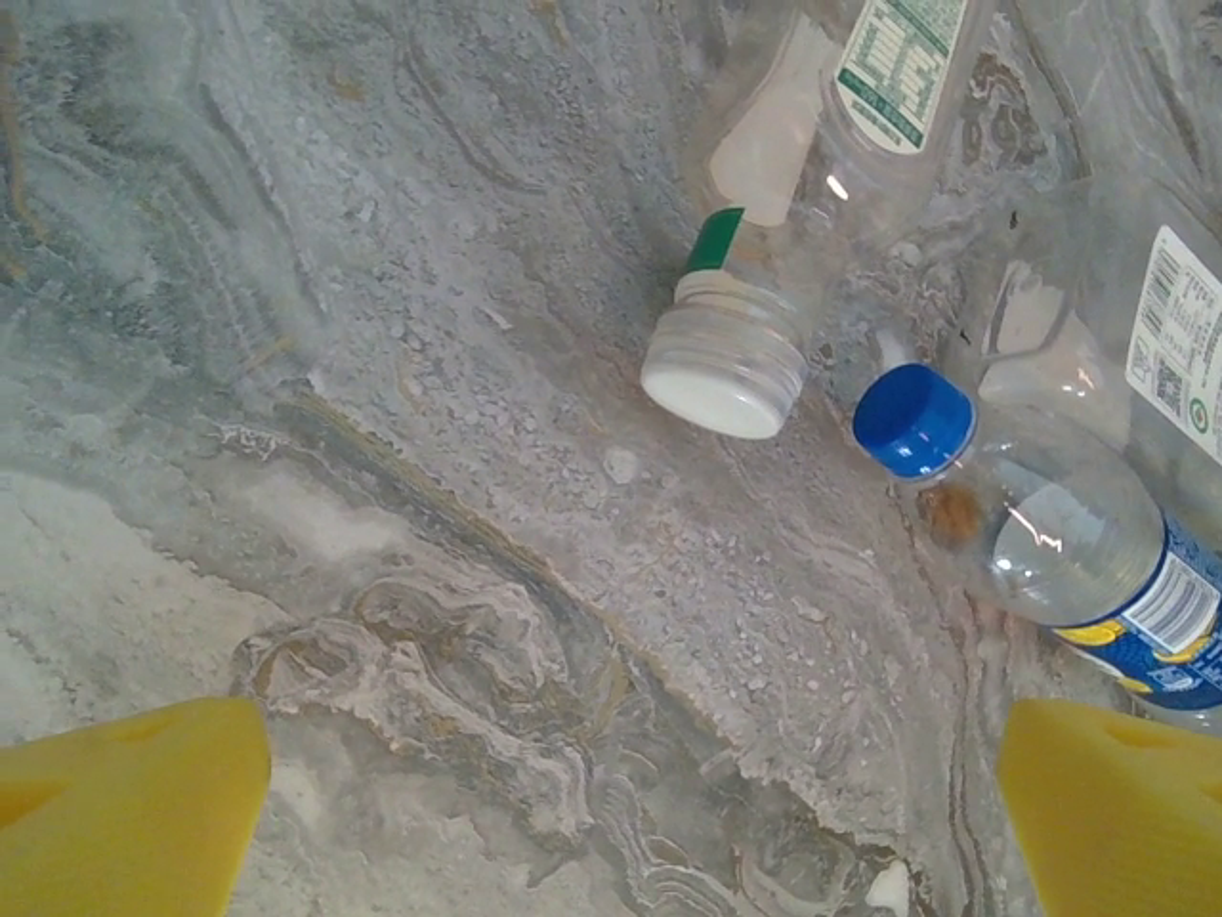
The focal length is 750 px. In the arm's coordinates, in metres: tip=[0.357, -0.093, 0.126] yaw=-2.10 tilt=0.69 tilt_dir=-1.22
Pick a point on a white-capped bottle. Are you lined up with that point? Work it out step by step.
White-capped bottle: at (821, 138)
Where the gripper would land if lowered straight down: (429, 624)
Gap right in the picture ≈ 0.080 m
Gap up in the picture ≈ 0.119 m
Picture right, in the arm's axes = (cos(yaw), sin(yaw)) = (cos(-2.10), sin(-2.10)) = (-0.505, -0.863)
Picture up, in the arm's axes = (-sin(yaw), cos(yaw)) = (0.863, -0.505)
Move = gap right · picture right + gap up · picture up = 0.080 · (-0.505, -0.863) + 0.119 · (0.863, -0.505) = (0.062, -0.129) m
New position = tip + move = (0.357, -0.093) + (0.062, -0.129) = (0.419, -0.222) m
Distance to move = √(0.062² + (-0.129)²) = 0.143 m
Lined up (within 0.02 m)? 0.143 ≥ 0.02, so no
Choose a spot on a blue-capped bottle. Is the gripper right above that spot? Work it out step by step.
Blue-capped bottle: at (1051, 526)
Where the gripper would land if lowered straight down: (429, 624)
Gap right in the picture ≈ 0.172 m
Gap up in the picture ≈ 0.023 m
Picture right, in the arm's axes = (cos(yaw), sin(yaw)) = (cos(-2.10), sin(-2.10)) = (-0.505, -0.863)
Picture up, in the arm's axes = (-sin(yaw), cos(yaw)) = (0.863, -0.505)
Move = gap right · picture right + gap up · picture up = 0.172 · (-0.505, -0.863) + 0.023 · (0.863, -0.505) = (-0.067, -0.160) m
New position = tip + move = (0.357, -0.093) + (-0.067, -0.160) = (0.290, -0.253) m
Distance to move = √((-0.067)² + (-0.160)²) = 0.173 m
Lined up (within 0.02 m)? 0.173 ≥ 0.02, so no
